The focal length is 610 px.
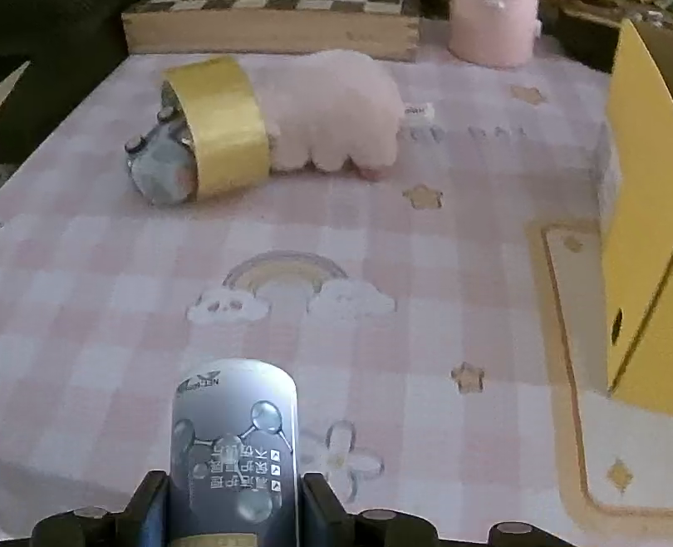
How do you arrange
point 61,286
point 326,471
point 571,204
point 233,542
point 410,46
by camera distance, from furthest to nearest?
point 410,46, point 571,204, point 61,286, point 326,471, point 233,542

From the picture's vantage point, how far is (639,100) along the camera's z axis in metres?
0.303

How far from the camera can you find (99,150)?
435 millimetres

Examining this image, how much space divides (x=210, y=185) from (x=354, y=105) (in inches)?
3.93

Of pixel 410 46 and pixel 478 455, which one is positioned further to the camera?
pixel 410 46

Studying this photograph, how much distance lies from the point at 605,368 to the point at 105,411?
242mm

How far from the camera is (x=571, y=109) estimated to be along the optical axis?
49.6 cm

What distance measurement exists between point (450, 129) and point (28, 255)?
1.017ft

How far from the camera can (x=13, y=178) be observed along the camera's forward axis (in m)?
0.412

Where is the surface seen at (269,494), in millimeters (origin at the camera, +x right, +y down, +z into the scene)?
(-13, 45, 122)

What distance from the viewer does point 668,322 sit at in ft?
0.768

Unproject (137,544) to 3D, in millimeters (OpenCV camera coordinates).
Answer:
(-32, 44, 91)

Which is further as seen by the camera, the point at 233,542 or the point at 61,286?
the point at 61,286

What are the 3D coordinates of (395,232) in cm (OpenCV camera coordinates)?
(3.5, -2.4, 36.0)

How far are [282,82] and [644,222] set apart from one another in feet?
0.727

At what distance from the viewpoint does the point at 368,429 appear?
26.0cm

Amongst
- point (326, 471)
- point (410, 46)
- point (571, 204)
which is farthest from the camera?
point (410, 46)

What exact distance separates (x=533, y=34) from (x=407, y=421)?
437 millimetres

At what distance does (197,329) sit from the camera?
30.1 cm

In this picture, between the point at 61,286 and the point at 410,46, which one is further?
the point at 410,46

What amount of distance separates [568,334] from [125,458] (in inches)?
8.77

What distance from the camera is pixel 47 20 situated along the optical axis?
0.573 metres

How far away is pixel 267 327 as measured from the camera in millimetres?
303
